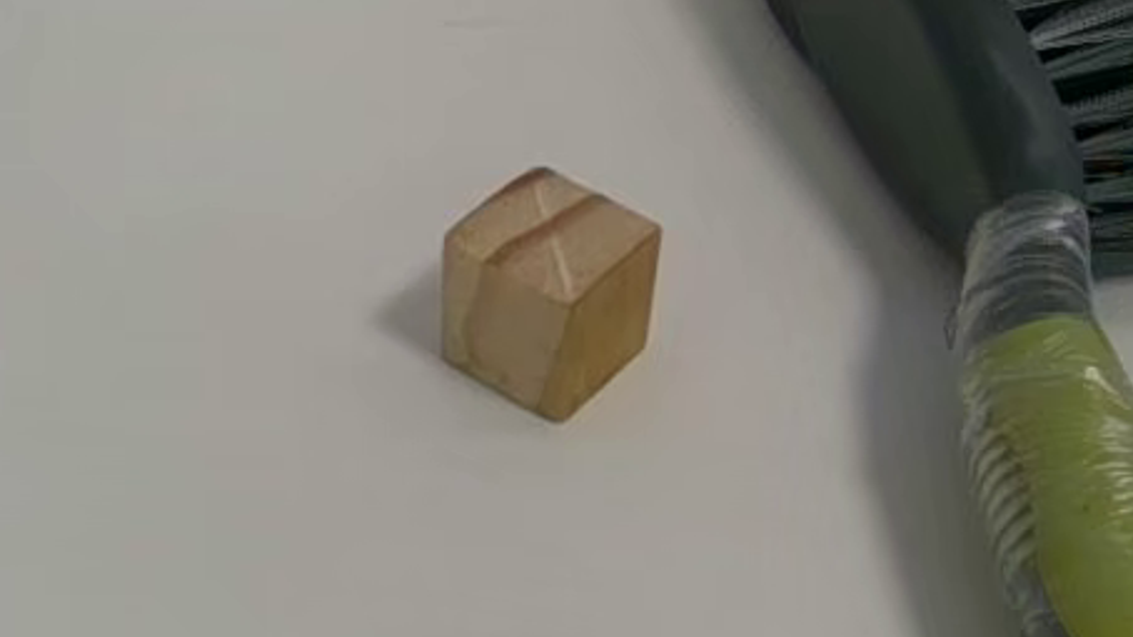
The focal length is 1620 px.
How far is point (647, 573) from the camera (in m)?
0.232
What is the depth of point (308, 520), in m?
0.237
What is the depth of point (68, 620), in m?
0.223
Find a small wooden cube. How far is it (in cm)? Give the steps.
Location: (555, 291)
Endpoints: (494, 391), (595, 190)
Apparent size = √((595 - 494)² + (391 - 190)²) = 225 px
True size ≈ 3.5 cm
Depth = focal length · true size / apparent size = 1620 · 3.5 / 225 = 25.2 cm
